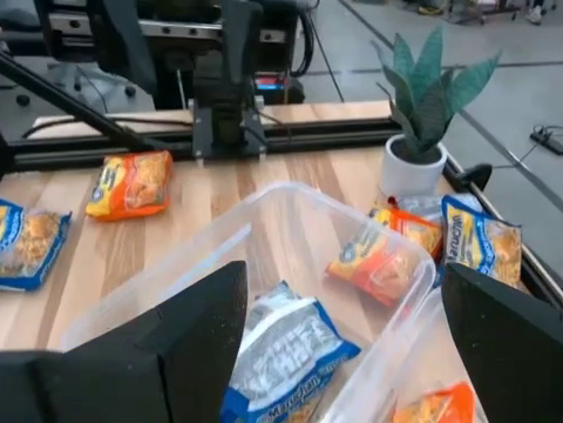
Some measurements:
How far forward of the tool tip is the small potted green plant at x=435, y=93, along the tool axis? (Unit: metres) A rough figure will do. Number only.
0.42
In this camera frame, is the small potted green plant at x=435, y=93 above or below where the gripper is pointing, i.e. should it move up or down?
up
What lateral offset do the fingertips have to make up to be aligned with the small potted green plant at x=435, y=93? (Unit: metres) A rough figure will do.
0.15 right
